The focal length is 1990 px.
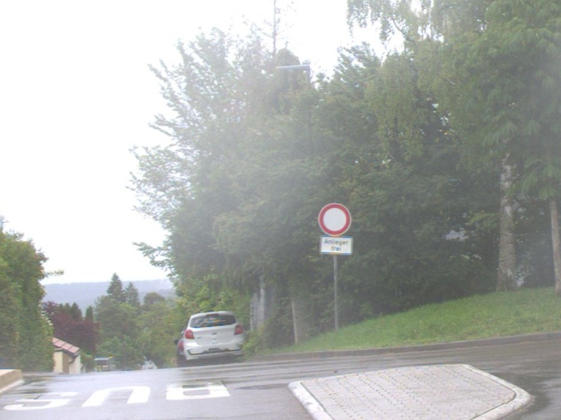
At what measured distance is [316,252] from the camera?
4039 centimetres

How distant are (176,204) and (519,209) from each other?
92.0 ft

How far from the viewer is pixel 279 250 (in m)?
41.4

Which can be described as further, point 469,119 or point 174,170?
point 174,170

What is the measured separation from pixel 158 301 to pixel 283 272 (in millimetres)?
9725

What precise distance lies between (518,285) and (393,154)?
14.3ft

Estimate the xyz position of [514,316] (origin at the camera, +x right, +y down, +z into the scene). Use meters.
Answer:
(3.58, 1.62, 30.44)

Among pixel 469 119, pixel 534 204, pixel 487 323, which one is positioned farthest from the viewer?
pixel 534 204

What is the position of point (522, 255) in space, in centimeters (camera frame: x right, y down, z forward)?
(451, 84, 3704)

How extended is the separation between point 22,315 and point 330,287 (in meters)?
12.1

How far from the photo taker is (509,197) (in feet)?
131

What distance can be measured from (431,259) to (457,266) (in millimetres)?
730

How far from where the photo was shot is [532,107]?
36954mm

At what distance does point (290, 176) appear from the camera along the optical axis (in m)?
40.1

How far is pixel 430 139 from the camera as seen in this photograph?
1454 inches

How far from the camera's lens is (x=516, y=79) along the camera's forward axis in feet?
106

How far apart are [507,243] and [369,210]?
17.6 feet

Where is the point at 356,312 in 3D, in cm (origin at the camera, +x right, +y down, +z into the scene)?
(151, 203, 3960)

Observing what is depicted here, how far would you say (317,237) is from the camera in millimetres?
39866

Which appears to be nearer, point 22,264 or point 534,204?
point 534,204

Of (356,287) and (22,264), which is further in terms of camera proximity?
(22,264)

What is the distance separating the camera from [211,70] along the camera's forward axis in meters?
65.3

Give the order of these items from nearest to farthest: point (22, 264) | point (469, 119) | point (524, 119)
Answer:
point (524, 119) → point (469, 119) → point (22, 264)
